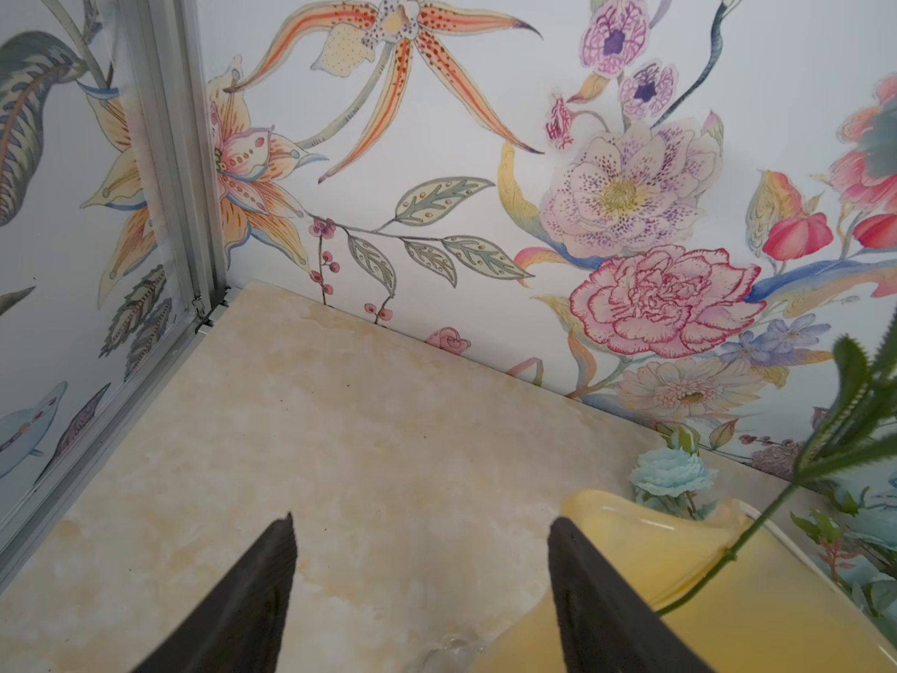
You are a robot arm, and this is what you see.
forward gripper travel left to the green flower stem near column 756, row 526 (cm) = 3
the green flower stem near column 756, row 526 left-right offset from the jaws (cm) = 12 right
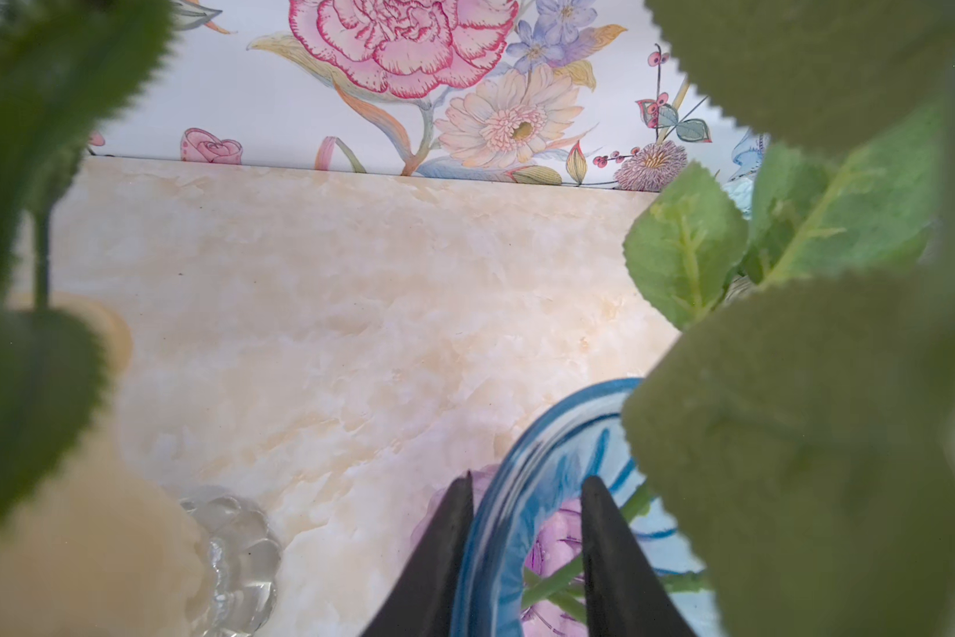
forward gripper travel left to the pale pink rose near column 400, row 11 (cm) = 27
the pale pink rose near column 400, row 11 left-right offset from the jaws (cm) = 9 left
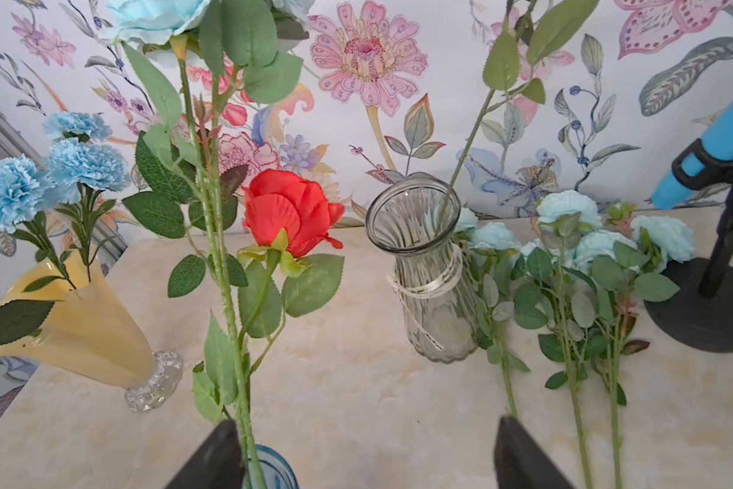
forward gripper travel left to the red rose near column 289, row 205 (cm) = 20
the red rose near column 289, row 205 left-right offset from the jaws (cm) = 6 left
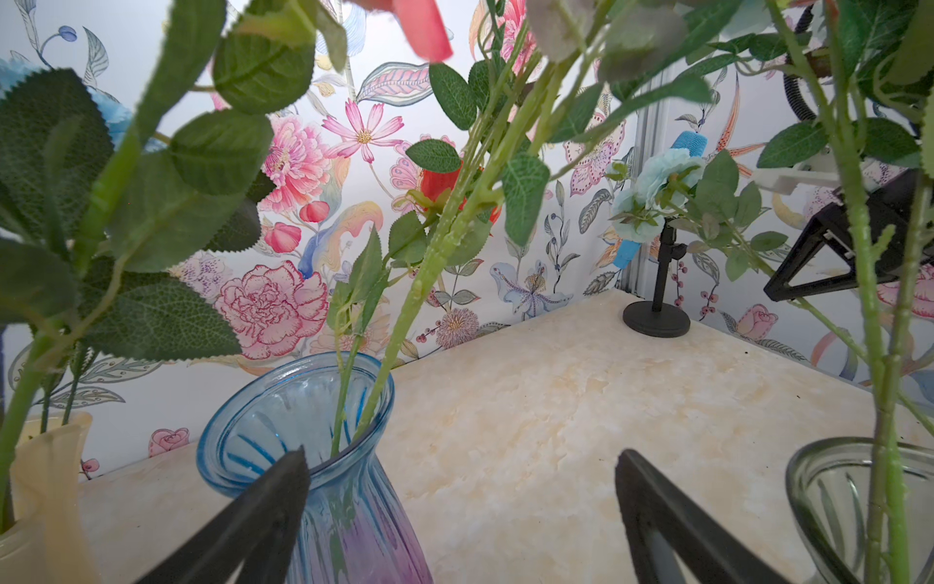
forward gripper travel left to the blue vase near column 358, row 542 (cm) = 4
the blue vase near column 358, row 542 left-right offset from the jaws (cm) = 6 left
